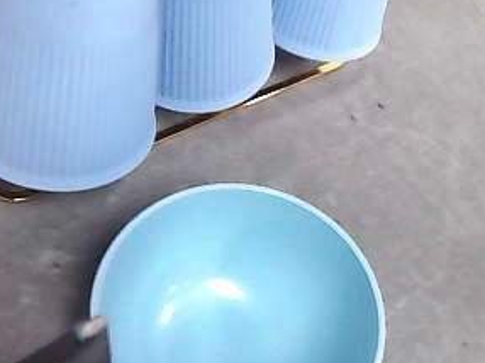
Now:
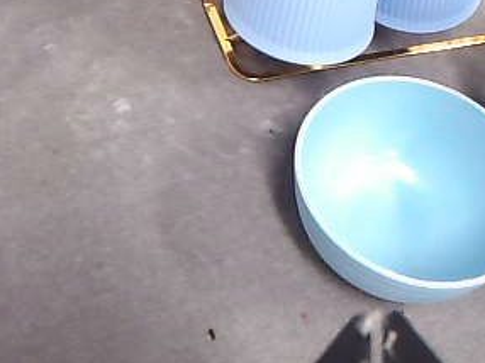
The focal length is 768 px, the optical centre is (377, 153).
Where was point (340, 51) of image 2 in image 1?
[122, 164]
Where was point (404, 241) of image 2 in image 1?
out of view
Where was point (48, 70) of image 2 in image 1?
out of view
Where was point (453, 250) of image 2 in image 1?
out of view
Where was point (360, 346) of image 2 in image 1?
on the gripper
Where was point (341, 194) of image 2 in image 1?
[157, 332]
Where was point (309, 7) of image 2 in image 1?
[75, 133]
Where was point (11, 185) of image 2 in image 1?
out of view
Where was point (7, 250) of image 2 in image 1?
out of view
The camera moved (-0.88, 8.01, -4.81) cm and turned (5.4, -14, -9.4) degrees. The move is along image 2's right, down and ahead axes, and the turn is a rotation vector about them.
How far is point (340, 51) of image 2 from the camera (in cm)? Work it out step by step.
Match in image 1: (122, 164)
Lens distortion: small
With the camera's turn undone = (122, 164) rotated by (-5.4, 14, 9.4) degrees = (313, 209)
Parallax in y = 209 - 51 = 158 px
Pixels from centre = 209 - 153 = 56 px
Depth = (focal length · move down - pixels from centre · move ahead) / parallax = (768 · 8.01 - 56 · (-4.81)) / 158 = (6151.68 - (-269.36)) / 158 = 6421.04 / 158 = 40.6 cm
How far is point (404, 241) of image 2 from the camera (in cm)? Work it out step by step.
Match in image 1: out of view, so can't triangulate
Depth ≈ 39.4 cm
